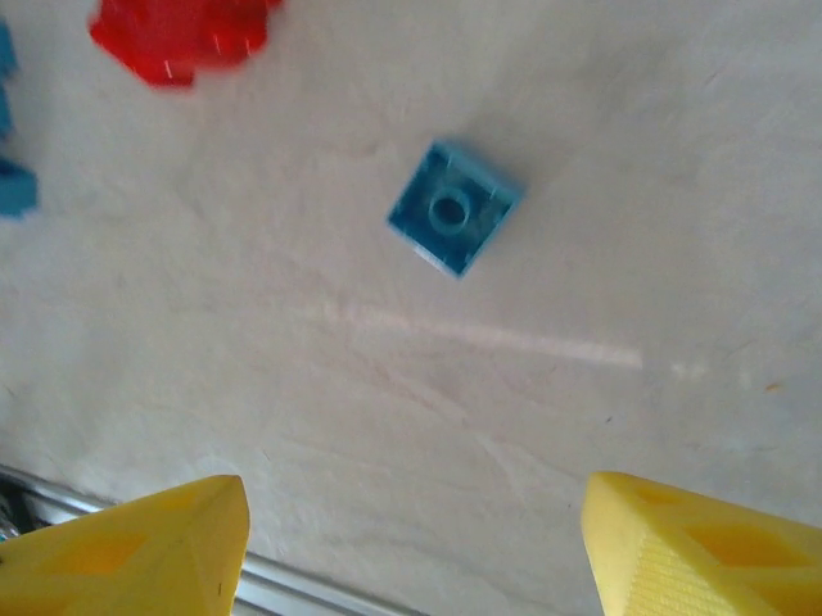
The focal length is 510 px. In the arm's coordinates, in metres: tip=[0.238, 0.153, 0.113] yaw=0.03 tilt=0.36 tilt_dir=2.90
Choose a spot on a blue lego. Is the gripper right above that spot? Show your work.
Blue lego: pixel (457, 199)
Going straight down, the gripper lands at: (508, 308)
Error right in the picture ≈ -0.015 m
Error up in the picture ≈ 0.041 m
Picture right, in the arm's axes = (cos(yaw), sin(yaw)) = (cos(0.03), sin(0.03)) = (1.000, 0.030)
Picture up, in the arm's axes = (-sin(yaw), cos(yaw)) = (-0.030, 1.000)
Move = error right * picture right + error up * picture up = -0.015 * (1.000, 0.030) + 0.041 * (-0.030, 1.000) = (-0.016, 0.041) m
Target = tip + move = (0.238, 0.153) + (-0.016, 0.041) = (0.222, 0.194) m
Distance to move = sqrt((-0.016)^2 + 0.041^2) = 0.044 m
Lined up (within 0.02 m)? 0.044 >= 0.02, so no
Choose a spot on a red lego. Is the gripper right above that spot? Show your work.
Red lego: pixel (163, 39)
Going straight down, the gripper lands at: (508, 308)
Error right in the picture ≈ -0.109 m
Error up in the picture ≈ 0.091 m
Picture right, in the arm's axes = (cos(yaw), sin(yaw)) = (cos(0.03), sin(0.03)) = (1.000, 0.030)
Picture up, in the arm's axes = (-sin(yaw), cos(yaw)) = (-0.030, 1.000)
Move = error right * picture right + error up * picture up = -0.109 * (1.000, 0.030) + 0.091 * (-0.030, 1.000) = (-0.112, 0.088) m
Target = tip + move = (0.238, 0.153) + (-0.112, 0.088) = (0.126, 0.241) m
Distance to move = sqrt((-0.112)^2 + 0.088^2) = 0.142 m
Lined up (within 0.02 m)? 0.142 >= 0.02, so no
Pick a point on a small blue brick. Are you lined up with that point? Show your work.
Small blue brick: pixel (21, 180)
Going straight down, the gripper lands at: (508, 308)
Error right in the picture ≈ -0.236 m
Error up in the picture ≈ 0.042 m
Picture right, in the arm's axes = (cos(yaw), sin(yaw)) = (cos(0.03), sin(0.03)) = (1.000, 0.030)
Picture up, in the arm's axes = (-sin(yaw), cos(yaw)) = (-0.030, 1.000)
Move = error right * picture right + error up * picture up = -0.236 * (1.000, 0.030) + 0.042 * (-0.030, 1.000) = (-0.237, 0.035) m
Target = tip + move = (0.238, 0.153) + (-0.237, 0.035) = (0.001, 0.188) m
Distance to move = sqrt((-0.237)^2 + 0.035^2) = 0.240 m
Lined up (within 0.02 m)? 0.240 >= 0.02, so no
